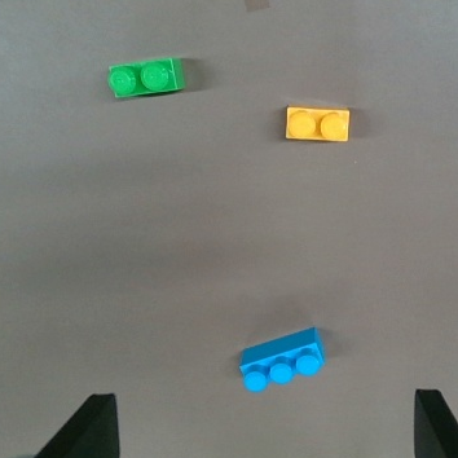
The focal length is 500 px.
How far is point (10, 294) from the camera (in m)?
0.597
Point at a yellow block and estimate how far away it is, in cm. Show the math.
Pixel: (318, 124)
Edges: (286, 123), (348, 125)
Apparent size = √((348 - 286)² + (125 - 123)²) = 62 px
Real size ≈ 6.1 cm
Depth = focal length × real size / apparent size = 500 × 6.1 / 62 = 49.2 cm
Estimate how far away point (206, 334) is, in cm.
61.3
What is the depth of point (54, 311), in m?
0.604
